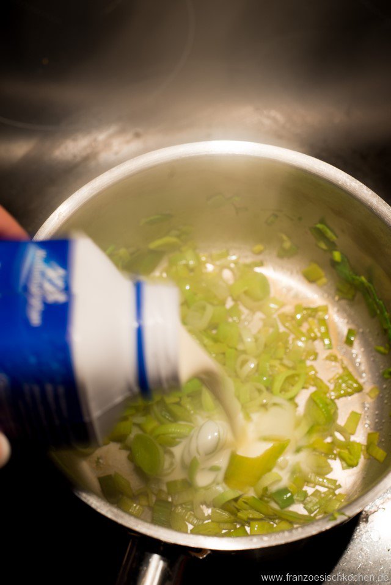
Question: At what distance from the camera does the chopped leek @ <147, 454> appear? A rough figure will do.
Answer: About 37 cm.

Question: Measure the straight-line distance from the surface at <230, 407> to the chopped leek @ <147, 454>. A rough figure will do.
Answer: The distance is about 5 cm.

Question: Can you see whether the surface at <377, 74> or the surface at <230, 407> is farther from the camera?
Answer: The surface at <377, 74> is the more distant one.

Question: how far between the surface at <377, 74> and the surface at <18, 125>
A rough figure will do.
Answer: Estimated: 25 cm.

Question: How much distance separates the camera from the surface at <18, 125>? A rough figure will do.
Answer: Its depth is about 48 cm.

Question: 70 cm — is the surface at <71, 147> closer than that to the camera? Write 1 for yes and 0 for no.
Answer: 1

